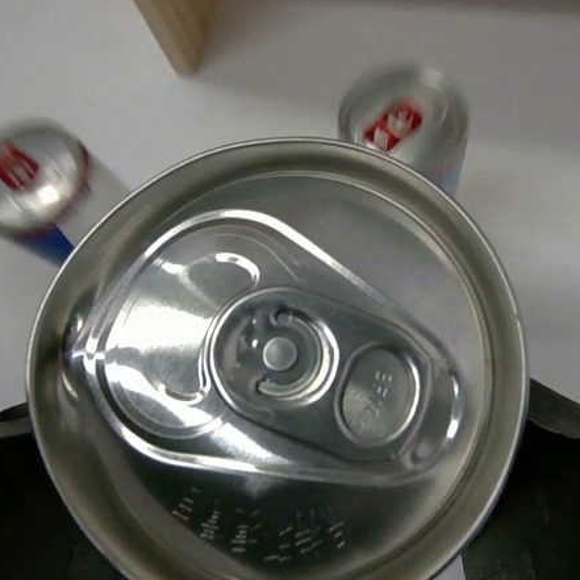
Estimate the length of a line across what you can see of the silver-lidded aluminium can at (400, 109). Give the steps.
Real size ≈ 5.1 cm
Edges: (353, 85), (466, 144)
Size in pixels = √((466 - 353)² + (144 - 85)²) = 127 px
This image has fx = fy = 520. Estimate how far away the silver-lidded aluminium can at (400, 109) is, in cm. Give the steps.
Depth = focal length × real size / size in pixels = 520 × 5.1 / 127 = 20.9 cm
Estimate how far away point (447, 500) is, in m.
0.08
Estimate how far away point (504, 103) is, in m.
0.35
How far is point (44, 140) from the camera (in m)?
0.22
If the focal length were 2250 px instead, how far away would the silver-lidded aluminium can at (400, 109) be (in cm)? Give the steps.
Depth = focal length × real size / size in pixels = 2250 × 5.1 / 127 = 90.4 cm
